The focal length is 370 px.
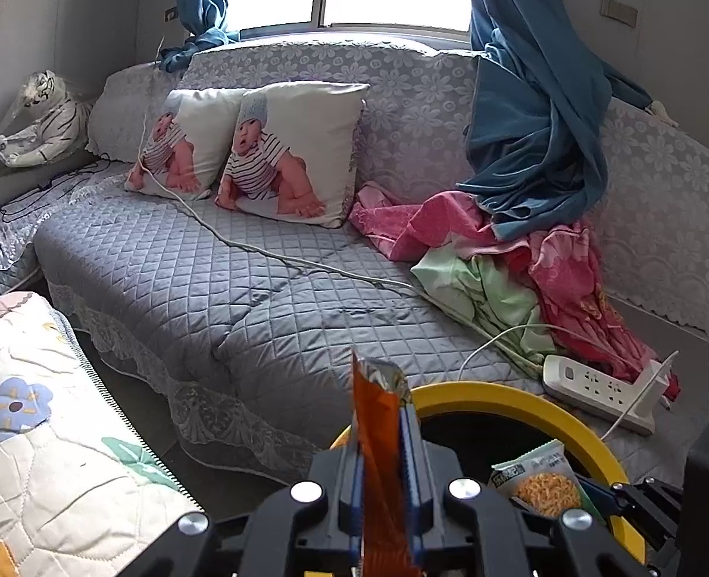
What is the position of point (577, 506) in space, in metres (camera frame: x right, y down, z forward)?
(0.133, 0.127, 0.160)

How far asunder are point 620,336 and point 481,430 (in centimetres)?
42.5

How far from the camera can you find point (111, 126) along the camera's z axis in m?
1.383

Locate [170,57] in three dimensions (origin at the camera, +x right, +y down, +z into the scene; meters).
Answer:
(-0.788, -0.999, 1.183)

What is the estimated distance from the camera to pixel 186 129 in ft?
3.128

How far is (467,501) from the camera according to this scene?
0.214ft

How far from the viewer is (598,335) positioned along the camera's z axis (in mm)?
515

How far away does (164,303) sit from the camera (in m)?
0.541

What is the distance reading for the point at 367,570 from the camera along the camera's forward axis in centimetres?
7.9

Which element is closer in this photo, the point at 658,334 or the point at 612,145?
the point at 658,334

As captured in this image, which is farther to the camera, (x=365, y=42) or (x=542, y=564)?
(x=365, y=42)

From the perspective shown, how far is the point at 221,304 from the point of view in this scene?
547mm

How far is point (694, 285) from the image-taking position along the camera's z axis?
1.964 ft

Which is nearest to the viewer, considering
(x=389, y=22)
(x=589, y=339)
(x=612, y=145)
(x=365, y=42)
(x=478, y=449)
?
(x=478, y=449)

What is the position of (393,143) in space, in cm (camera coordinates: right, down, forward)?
(9.3, -37.1, 87.9)

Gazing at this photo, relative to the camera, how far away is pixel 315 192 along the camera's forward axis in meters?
0.834

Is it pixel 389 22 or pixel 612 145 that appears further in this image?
pixel 389 22

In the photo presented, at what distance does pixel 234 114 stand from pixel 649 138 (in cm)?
111.5

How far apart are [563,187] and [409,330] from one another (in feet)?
1.524

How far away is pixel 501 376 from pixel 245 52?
127.0cm

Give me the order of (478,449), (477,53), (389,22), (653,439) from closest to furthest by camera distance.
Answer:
(478,449)
(653,439)
(477,53)
(389,22)

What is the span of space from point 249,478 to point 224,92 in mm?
1066

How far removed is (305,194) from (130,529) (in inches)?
30.14
